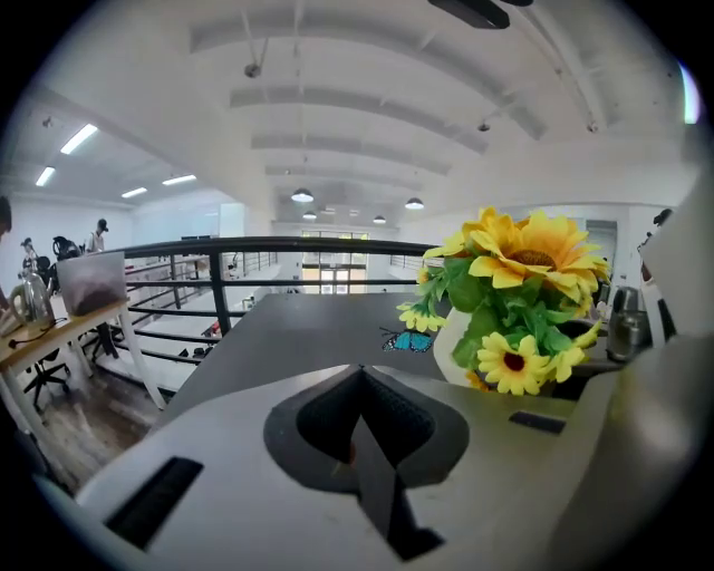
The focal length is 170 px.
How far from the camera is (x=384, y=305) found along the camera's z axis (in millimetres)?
654

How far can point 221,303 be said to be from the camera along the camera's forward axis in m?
0.753

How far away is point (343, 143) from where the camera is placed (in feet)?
10.830

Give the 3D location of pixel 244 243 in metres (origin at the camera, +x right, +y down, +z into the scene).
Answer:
(-0.538, -0.188, 0.686)

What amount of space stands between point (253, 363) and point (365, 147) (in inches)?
187.35

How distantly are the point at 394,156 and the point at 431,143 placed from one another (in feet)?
3.322

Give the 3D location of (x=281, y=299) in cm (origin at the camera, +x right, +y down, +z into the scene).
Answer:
(-31.8, 6.3, 64.3)

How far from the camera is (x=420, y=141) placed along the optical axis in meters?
3.164

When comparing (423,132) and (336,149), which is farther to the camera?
(336,149)

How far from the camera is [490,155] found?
303.4cm

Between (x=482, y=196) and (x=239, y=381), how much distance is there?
17.839ft

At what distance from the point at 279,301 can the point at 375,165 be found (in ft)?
16.165

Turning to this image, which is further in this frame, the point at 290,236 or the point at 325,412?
the point at 290,236

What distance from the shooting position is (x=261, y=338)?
36.2cm

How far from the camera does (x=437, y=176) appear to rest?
4.491m

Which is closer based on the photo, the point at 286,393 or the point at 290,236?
the point at 286,393

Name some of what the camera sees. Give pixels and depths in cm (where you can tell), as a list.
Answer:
- black railing [222, 251]: 67.2 cm
- sunflowers [520, 291]

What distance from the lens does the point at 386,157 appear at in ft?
12.472
